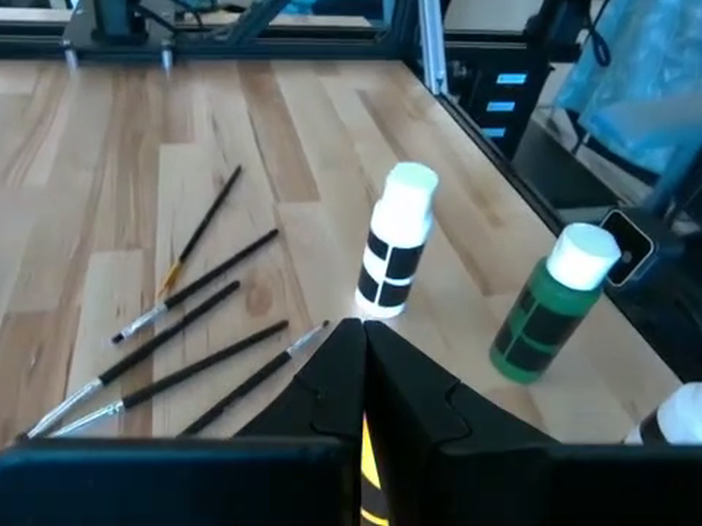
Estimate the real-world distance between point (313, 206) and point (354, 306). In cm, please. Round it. approximately 11 cm
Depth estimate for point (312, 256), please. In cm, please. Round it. approximately 34 cm
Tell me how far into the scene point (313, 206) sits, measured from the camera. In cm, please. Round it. approximately 39 cm
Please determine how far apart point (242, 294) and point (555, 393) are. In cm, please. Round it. approximately 20 cm
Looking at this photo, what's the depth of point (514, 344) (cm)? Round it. approximately 27 cm
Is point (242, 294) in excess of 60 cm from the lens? nope
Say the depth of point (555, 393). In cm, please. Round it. approximately 29 cm
